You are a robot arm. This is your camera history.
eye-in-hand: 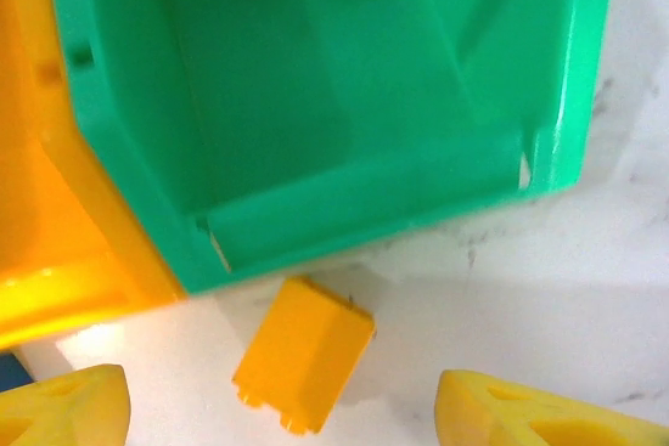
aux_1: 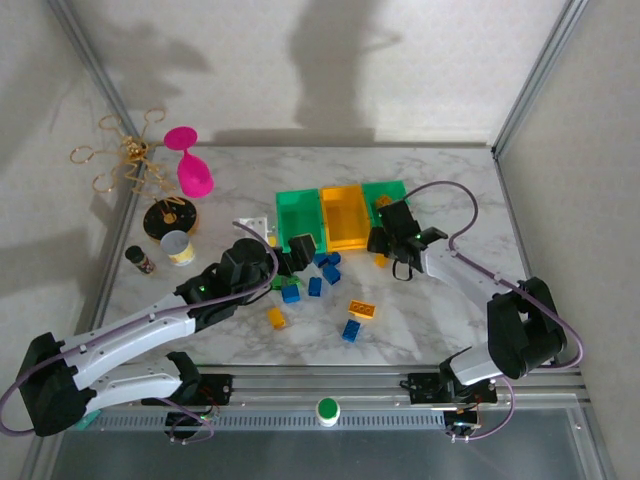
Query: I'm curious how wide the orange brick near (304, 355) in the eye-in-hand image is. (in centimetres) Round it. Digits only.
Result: 3
